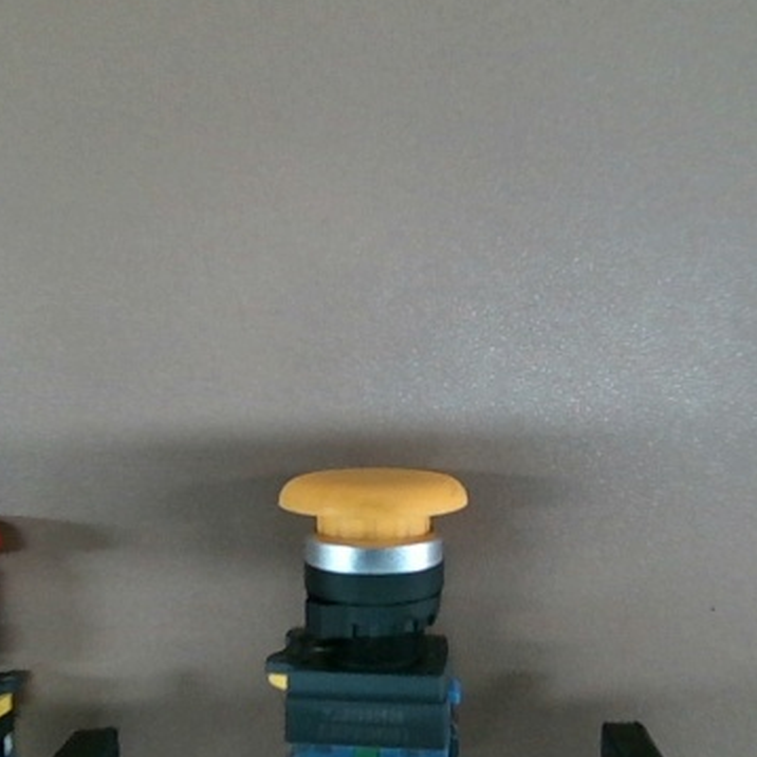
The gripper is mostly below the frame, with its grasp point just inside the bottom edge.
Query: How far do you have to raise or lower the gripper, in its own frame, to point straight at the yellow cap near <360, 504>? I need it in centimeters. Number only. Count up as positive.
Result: 4.7
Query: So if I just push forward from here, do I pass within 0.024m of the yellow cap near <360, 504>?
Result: no
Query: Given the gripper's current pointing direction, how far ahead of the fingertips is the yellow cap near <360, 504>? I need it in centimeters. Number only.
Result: 0.8
